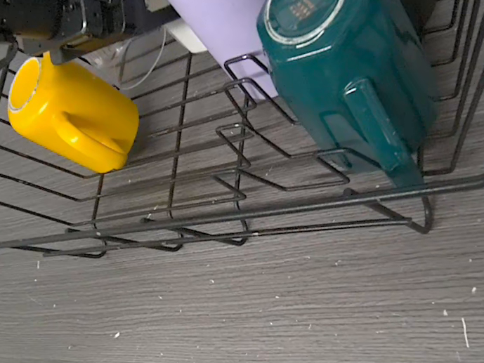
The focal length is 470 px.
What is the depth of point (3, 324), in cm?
56.7
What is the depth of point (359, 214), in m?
0.35
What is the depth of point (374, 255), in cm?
33.1
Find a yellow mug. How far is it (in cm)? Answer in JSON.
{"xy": [69, 111], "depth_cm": 41.1}
